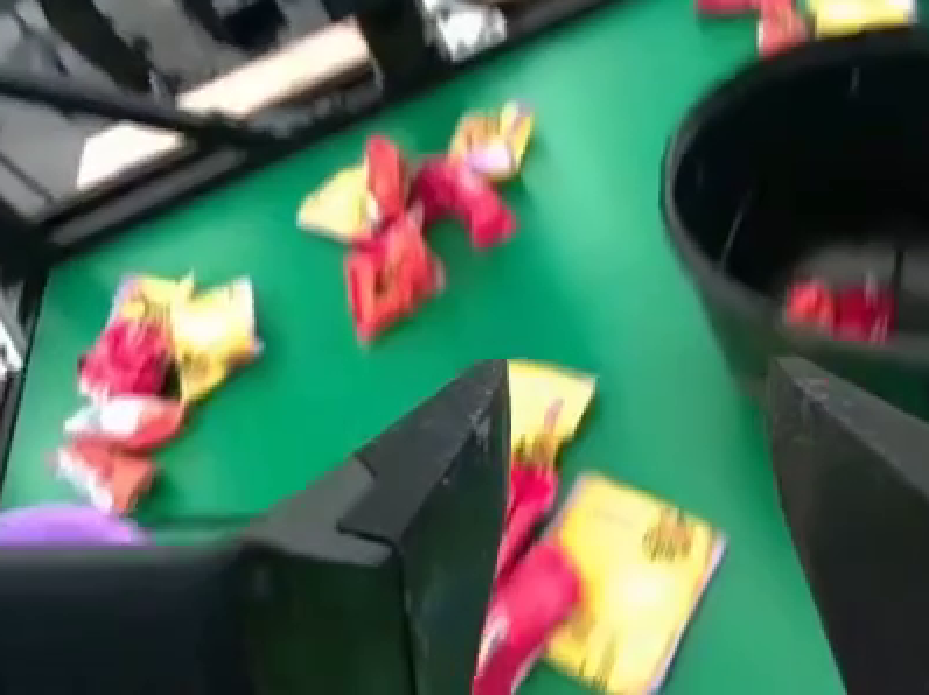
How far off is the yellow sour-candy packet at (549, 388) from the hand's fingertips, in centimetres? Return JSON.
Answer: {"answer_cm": 29.7}
